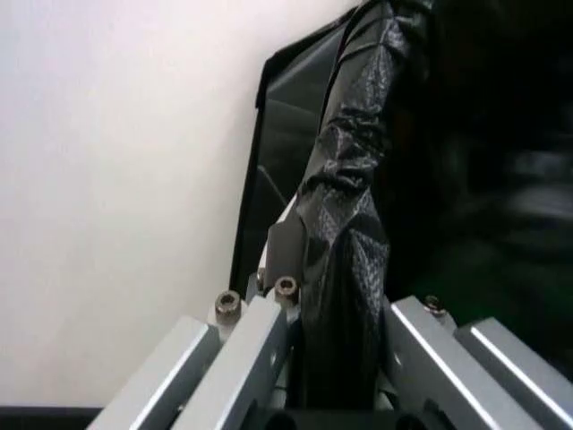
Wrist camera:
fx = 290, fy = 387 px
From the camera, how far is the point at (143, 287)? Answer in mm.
395
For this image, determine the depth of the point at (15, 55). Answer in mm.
300
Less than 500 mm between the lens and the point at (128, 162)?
yes
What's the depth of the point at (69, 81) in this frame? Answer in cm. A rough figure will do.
32
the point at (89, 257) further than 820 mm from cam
no
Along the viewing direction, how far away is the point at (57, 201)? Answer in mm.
343
